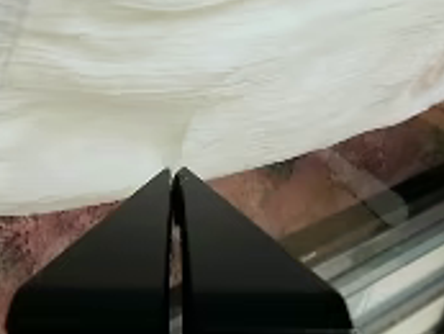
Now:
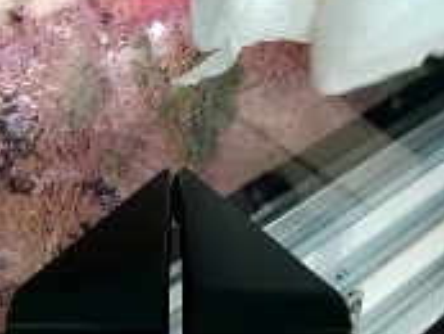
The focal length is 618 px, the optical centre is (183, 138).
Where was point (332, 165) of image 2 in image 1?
[374, 221]
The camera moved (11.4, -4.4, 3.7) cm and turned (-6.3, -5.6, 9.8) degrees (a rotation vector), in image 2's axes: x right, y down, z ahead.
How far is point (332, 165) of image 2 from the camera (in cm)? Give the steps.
Match in image 1: (374, 221)
Lens distortion: small
Corrected for the turn = (374, 221) rotated by (6.3, 5.6, -9.8) degrees = (447, 115)
Parallax in x = 447 - 332 = 115 px
Pixels from centre = 447 - 183 = 264 px
Depth = (focal length * move right - pixels from centre * move ahead) / parallax = (618 * 11.4 - 264 * 3.7) / 115 = (7045.2 - 976.8) / 115 = 6068.4 / 115 = 52.8 cm
